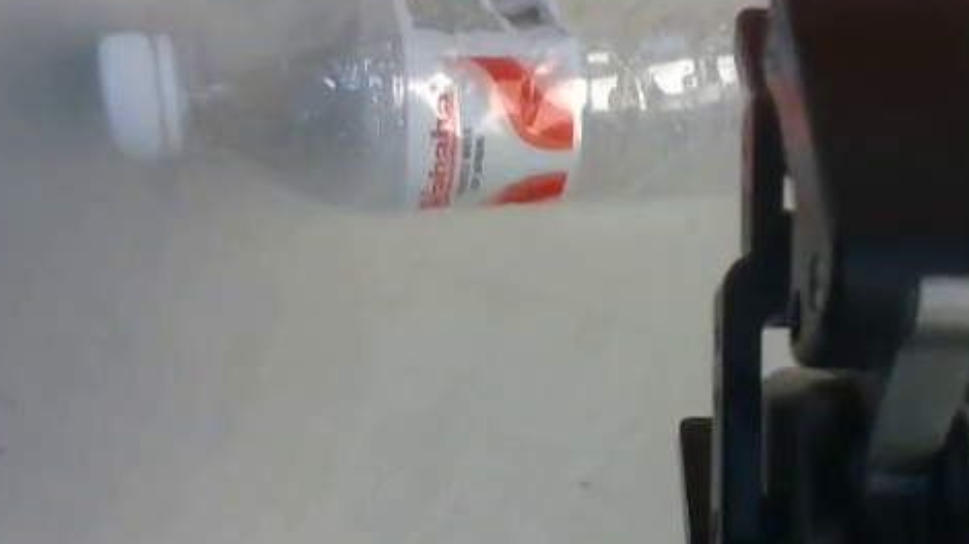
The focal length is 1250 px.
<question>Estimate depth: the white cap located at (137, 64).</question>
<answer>About 321 millimeters.</answer>
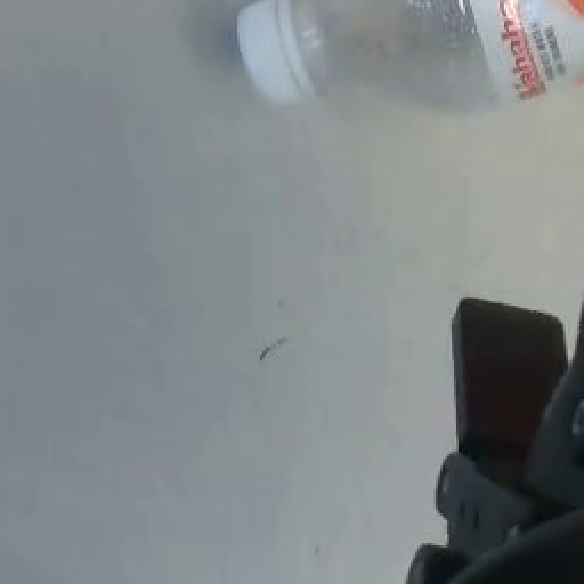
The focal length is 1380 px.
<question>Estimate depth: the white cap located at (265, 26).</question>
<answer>About 416 millimeters.</answer>
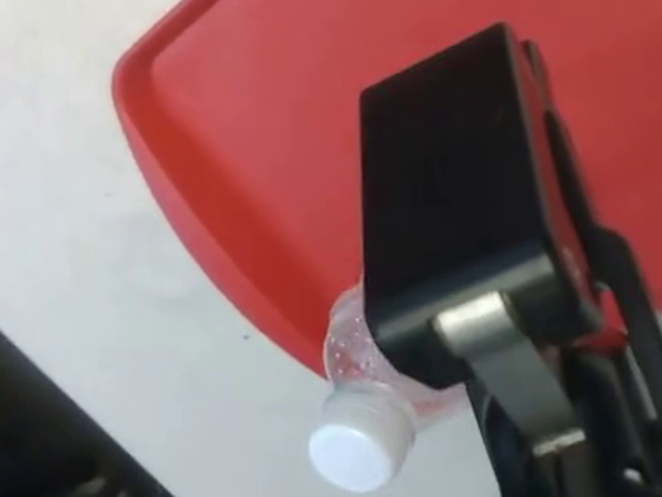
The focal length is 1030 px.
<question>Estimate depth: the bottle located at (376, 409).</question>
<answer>About 338 millimeters.</answer>
